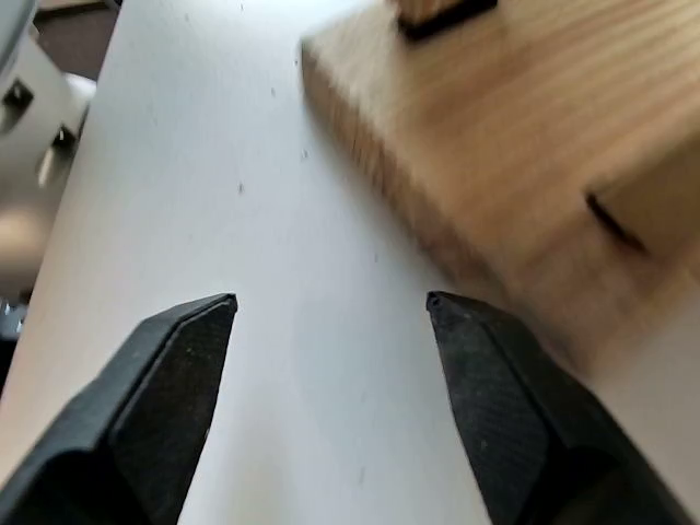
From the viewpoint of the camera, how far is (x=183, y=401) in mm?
69

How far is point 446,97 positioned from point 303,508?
0.457ft

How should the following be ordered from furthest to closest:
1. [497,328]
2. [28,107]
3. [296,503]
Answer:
[28,107]
[296,503]
[497,328]

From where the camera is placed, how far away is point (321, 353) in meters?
0.112

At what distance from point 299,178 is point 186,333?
0.091m

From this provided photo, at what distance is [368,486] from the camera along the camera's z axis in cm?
9.7

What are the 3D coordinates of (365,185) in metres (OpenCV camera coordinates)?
(0.008, -0.041, 0.139)

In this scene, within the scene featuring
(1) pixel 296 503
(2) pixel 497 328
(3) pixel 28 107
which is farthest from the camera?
(3) pixel 28 107

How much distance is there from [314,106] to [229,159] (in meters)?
0.046

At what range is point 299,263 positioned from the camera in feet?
0.419

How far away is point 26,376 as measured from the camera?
4.63 inches

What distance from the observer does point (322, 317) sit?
11.8 cm

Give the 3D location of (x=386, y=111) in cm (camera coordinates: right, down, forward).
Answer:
(1.4, -6.1, 11.7)

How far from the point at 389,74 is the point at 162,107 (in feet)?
0.373

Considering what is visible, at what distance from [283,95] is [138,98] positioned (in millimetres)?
75

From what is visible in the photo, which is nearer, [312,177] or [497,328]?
[497,328]

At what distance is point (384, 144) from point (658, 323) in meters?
0.103

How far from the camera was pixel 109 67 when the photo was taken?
178 mm

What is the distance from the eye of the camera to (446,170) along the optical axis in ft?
0.344

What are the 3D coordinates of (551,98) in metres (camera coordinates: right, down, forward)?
(0.069, -0.062, 0.112)

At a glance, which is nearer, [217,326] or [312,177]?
[217,326]

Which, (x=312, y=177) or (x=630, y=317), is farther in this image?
(x=312, y=177)

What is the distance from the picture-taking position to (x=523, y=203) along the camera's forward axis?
0.318ft
